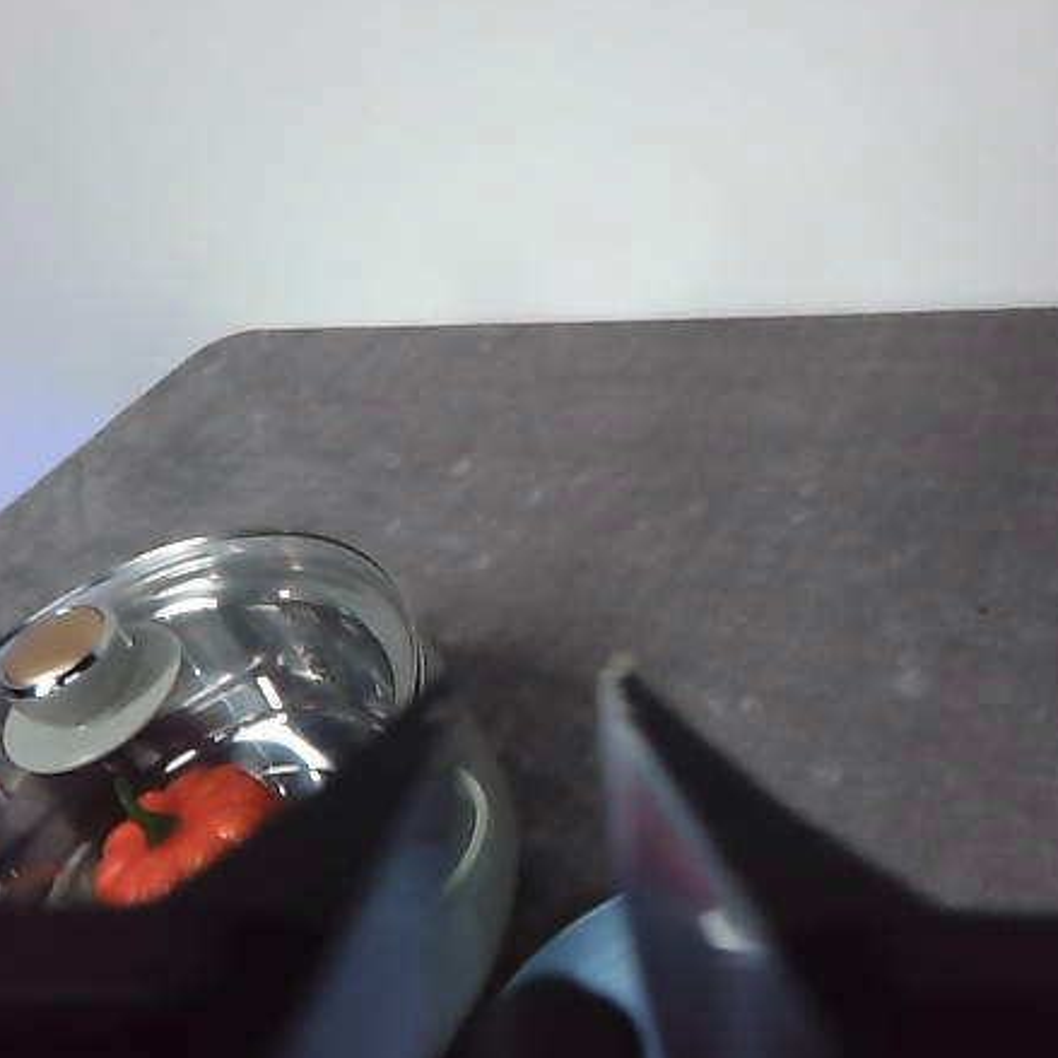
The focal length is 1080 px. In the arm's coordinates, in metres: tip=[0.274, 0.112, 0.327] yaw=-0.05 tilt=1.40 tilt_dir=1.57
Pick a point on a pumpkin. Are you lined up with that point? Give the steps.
Pumpkin: at (179, 825)
Where the gripper would land if lowered straight down: below the image
Offset right in the image: about -0.194 m
Offset up in the image: about 0.199 m
Image right, in the arm's axes = (cos(yaw), sin(yaw)) = (cos(-0.05), sin(-0.05)) = (0.999, -0.050)
Image up, in the arm's axes = (-sin(yaw), cos(yaw)) = (0.050, 0.999)
Move = offset right * image right + offset up * image up = -0.194 * (0.999, -0.050) + 0.199 * (0.050, 0.999) = (-0.184, 0.209) m
New position = tip + move = (0.274, 0.112) + (-0.184, 0.209) = (0.090, 0.321) m
Distance to move = sqrt((-0.184)^2 + 0.209^2) = 0.278 m
Lined up (within 0.02 m)? 0.278 >= 0.02, so no
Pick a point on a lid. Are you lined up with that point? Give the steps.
Lid: at (300, 639)
Where the gripper would land if lowered straight down: below the image
Offset right in the image: about -0.162 m
Offset up in the image: about 0.298 m
Image right, in the arm's axes = (cos(yaw), sin(yaw)) = (cos(-0.05), sin(-0.05)) = (0.999, -0.050)
Image up, in the arm's axes = (-sin(yaw), cos(yaw)) = (0.050, 0.999)
Move = offset right * image right + offset up * image up = -0.162 * (0.999, -0.050) + 0.298 * (0.050, 0.999) = (-0.147, 0.306) m
New position = tip + move = (0.274, 0.112) + (-0.147, 0.306) = (0.127, 0.418) m
Distance to move = sqrt((-0.147)^2 + 0.306^2) = 0.339 m
Lined up (within 0.02 m)? 0.339 >= 0.02, so no
